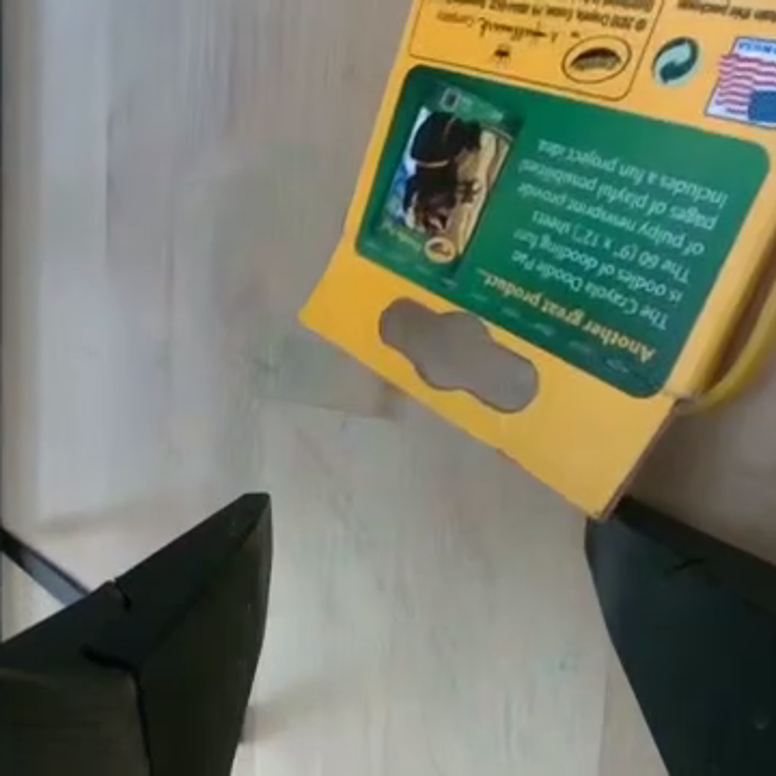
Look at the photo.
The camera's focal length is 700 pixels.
fingertip aim correction toward the green label (inches): 0.8 to the right and 1.8 up
